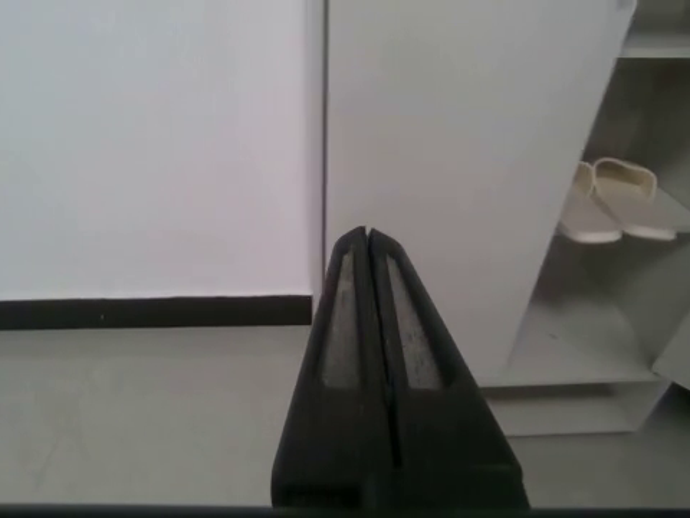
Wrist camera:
1. Which would the camera see as farther away: point (158, 137) or point (436, 228)? Reply in plain English.
Looks like point (158, 137).
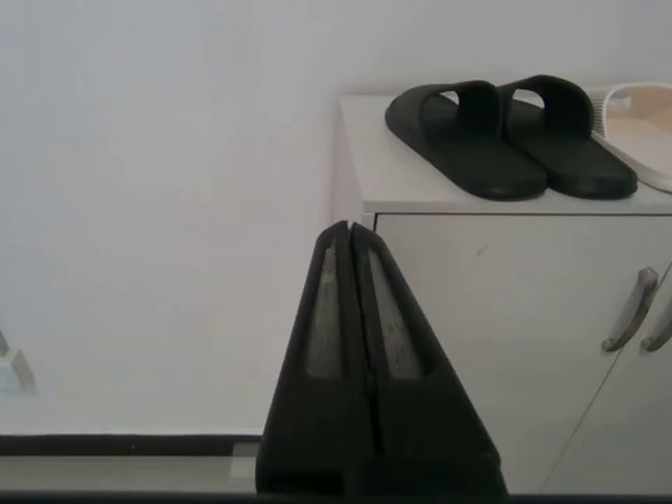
2. Which would the camera see as farther away: point (7, 172) or point (258, 318)? Reply in plain English.
Looks like point (258, 318).
